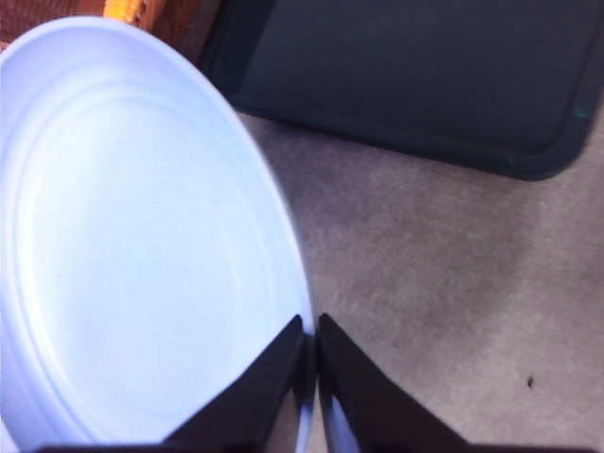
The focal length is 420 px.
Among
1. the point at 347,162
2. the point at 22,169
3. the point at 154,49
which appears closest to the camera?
the point at 154,49

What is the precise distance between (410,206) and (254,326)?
149 mm

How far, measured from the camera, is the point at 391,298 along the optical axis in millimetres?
252

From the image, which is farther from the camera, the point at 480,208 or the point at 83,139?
the point at 480,208

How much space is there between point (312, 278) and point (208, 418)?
20.3 cm

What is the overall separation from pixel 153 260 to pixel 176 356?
37 mm

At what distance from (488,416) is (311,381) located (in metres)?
0.158

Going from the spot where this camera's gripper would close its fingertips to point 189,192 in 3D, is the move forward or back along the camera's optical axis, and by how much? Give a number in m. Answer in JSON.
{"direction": "forward", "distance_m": 0.022}

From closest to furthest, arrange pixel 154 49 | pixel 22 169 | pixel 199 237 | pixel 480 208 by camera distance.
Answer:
pixel 154 49
pixel 199 237
pixel 22 169
pixel 480 208

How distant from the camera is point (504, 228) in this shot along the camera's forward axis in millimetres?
236

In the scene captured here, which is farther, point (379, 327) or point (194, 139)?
point (379, 327)

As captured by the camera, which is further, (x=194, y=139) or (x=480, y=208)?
(x=480, y=208)

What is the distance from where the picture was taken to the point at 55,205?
178 mm

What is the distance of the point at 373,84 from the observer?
28.0 cm

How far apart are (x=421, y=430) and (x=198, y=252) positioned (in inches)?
4.02

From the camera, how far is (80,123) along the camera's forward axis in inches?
6.31

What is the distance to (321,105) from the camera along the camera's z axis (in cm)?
29.1

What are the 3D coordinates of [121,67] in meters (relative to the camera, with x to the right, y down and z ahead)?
(-0.061, -0.051, 0.138)

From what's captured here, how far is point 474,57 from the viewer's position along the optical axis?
0.845 feet

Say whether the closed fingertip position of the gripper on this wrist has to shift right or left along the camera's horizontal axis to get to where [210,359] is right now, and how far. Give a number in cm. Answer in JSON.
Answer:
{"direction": "left", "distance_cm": 3.6}

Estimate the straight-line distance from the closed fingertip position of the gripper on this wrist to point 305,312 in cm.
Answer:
1.7

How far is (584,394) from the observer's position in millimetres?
208

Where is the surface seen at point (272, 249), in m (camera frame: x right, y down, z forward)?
(-0.012, 0.008, 0.131)

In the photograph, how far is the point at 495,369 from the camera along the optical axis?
225 mm

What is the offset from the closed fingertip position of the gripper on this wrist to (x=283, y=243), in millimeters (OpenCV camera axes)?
(-9, -24, 2)

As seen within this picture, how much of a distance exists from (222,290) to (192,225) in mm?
25

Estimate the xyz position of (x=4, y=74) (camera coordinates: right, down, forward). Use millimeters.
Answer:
(-106, -53, 148)
